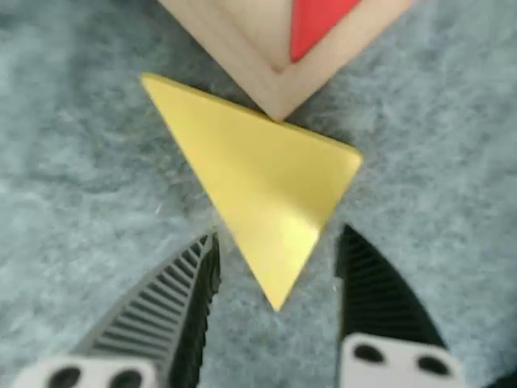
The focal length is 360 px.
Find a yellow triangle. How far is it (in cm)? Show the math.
Location: (275, 178)
Endpoints: (208, 193), (313, 132)
Size in pixels = sqrt((313 - 208)^2 + (193 - 132)^2) = 121 px
Actual size: about 3.9 cm
Depth = focal length * actual size / size in pixels = 360 * 3.9 / 121 = 11.6 cm
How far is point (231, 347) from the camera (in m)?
0.160
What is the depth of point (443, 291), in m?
0.149
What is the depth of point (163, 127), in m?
0.117
